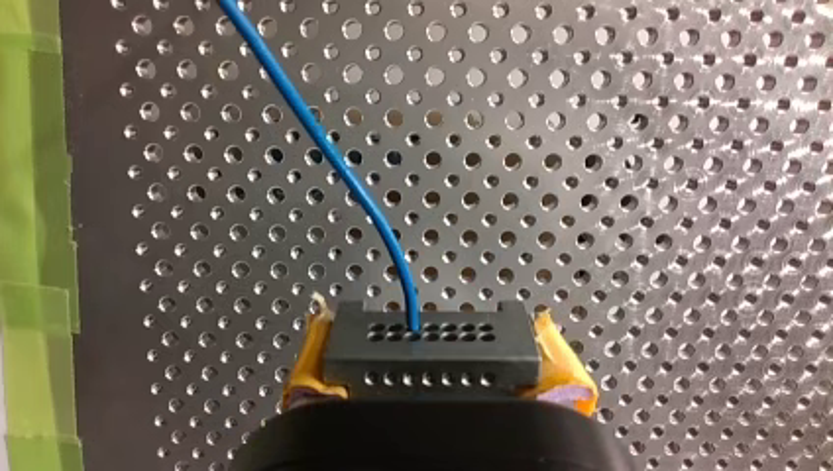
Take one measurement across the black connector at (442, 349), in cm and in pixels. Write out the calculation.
Actual span ≈ 4.0 cm
Edge pixels: (327, 349), (537, 349)
Span in pixels = 537 - 327 = 210 px
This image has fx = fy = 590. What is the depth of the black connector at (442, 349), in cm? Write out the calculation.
Distance from the camera = focal length · actual span / span in pixels = 590 · 4.0 / 210 = 11.2 cm
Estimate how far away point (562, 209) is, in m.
0.304
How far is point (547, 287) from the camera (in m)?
0.315
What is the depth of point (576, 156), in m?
0.297
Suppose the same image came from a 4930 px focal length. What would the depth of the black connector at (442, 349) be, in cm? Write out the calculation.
Distance from the camera = focal length · actual span / span in pixels = 4930 · 4.0 / 210 = 93.9 cm
